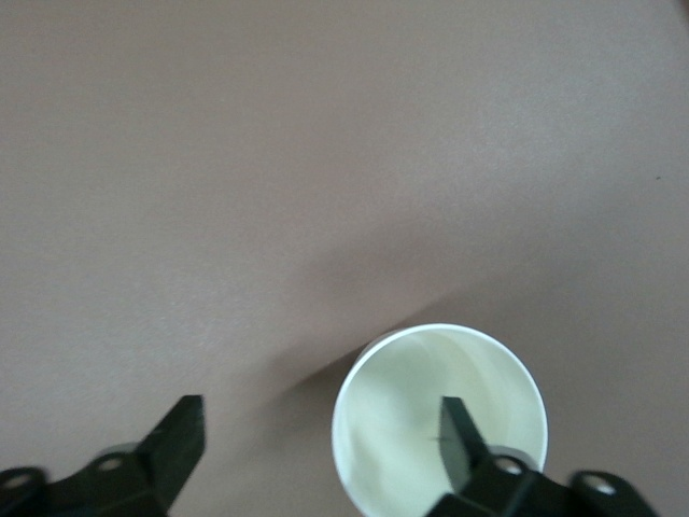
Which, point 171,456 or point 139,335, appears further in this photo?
point 139,335

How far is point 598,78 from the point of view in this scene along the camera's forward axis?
0.824 ft

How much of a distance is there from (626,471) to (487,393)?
0.113 m

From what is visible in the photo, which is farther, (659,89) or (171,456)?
(659,89)

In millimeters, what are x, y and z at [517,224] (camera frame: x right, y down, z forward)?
(98, -22, 241)

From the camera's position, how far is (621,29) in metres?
0.254

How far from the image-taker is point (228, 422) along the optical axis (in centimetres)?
22.4

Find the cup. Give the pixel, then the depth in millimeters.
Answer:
[409,431], 224 millimeters

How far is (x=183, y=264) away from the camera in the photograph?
8.99 inches

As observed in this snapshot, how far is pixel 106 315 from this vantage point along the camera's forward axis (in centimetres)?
22.4

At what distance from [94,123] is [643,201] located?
1.053 feet

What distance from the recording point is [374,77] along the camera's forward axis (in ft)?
0.796

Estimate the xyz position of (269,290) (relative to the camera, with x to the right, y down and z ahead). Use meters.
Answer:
(-0.043, 0.015, 0.230)

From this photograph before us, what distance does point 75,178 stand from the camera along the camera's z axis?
228 millimetres

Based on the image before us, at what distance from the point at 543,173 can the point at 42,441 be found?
313 mm

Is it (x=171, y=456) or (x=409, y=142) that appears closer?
(x=171, y=456)

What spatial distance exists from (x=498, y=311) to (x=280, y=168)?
0.486 feet

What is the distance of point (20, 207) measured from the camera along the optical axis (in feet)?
0.739
